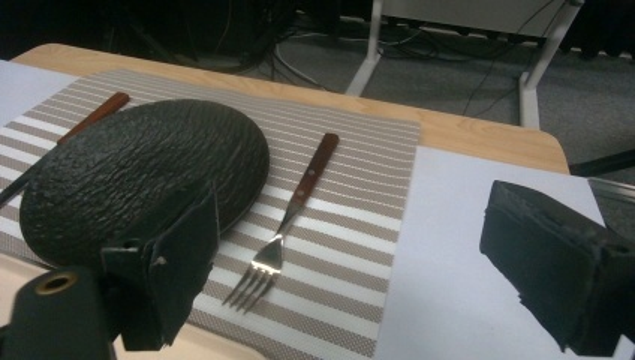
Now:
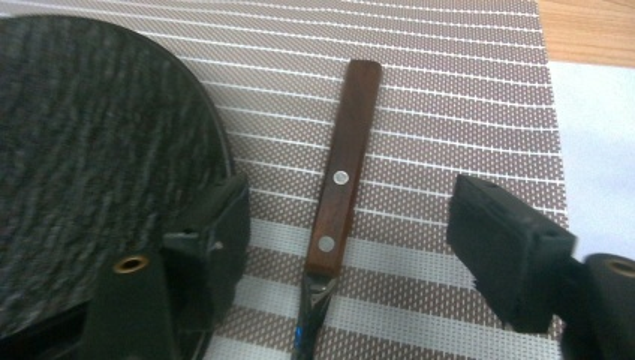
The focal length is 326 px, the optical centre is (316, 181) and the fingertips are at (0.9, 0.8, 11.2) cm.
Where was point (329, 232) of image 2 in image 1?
[302, 189]
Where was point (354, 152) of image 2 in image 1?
[319, 165]
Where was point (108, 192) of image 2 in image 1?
[214, 165]
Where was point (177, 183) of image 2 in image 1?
[244, 164]
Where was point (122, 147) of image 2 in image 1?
[222, 151]
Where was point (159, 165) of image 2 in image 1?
[237, 158]
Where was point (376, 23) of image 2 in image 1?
[342, 122]
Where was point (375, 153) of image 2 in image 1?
[329, 169]
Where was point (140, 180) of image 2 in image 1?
[227, 163]
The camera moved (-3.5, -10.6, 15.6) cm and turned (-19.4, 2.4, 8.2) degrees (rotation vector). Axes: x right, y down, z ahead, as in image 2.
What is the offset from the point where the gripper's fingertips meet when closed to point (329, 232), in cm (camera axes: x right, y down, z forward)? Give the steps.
In image 1: (302, 189)
Lens distortion: small
With the camera's turn undone = (302, 189) rotated by (19.4, -2.4, -8.2) degrees = (280, 78)
Parallax in y = 78 - 232 = -154 px
Pixels from centre = 78 - 181 = -103 px
Depth = (focal length · move down - pixels from centre · move ahead) / parallax = (326 · (-10.6) - (-103) · 15.6) / (-154) = (-3455.6 - (-1606.8)) / (-154) = -1848.8 / (-154) = 12.0 cm
Right of the camera = (x - centre x) · depth / focal length = (329 - 316) · 12.0 / 326 = 0.5 cm
Down from the camera = (y - centre y) · depth / focal length = (232 - 181) · 12.0 / 326 = 1.9 cm
Offset = (right, down, depth) - fingertips = (0.5, 1.9, 12.0) - (0.9, 0.8, 11.2) = (-0.4, 1.1, 0.8) cm
Would the fingertips close on that exact spot? maybe
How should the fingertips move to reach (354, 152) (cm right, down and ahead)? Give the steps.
In image 1: (319, 165)
Lens distortion: small
With the camera's turn undone = (319, 165) rotated by (19.4, -2.4, -8.2) degrees = (294, 49)
Parallax in y = 49 - 152 = -103 px
Pixels from centre = 49 - 181 = -132 px
Depth = (focal length · move down - pixels from centre · move ahead) / parallax = (326 · (-10.6) - (-132) · 15.6) / (-103) = (-3455.6 - (-2059.2)) / (-103) = -1396.4 / (-103) = 13.6 cm
Right of the camera = (x - centre x) · depth / focal length = (354 - 316) · 13.6 / 326 = 1.6 cm
Down from the camera = (y - centre y) · depth / focal length = (152 - 181) · 13.6 / 326 = -1.2 cm
Offset = (right, down, depth) - fingertips = (1.6, -1.2, 13.6) - (0.9, 0.8, 11.2) = (0.7, -2.0, 2.4) cm
Would the fingertips close on that exact spot? no
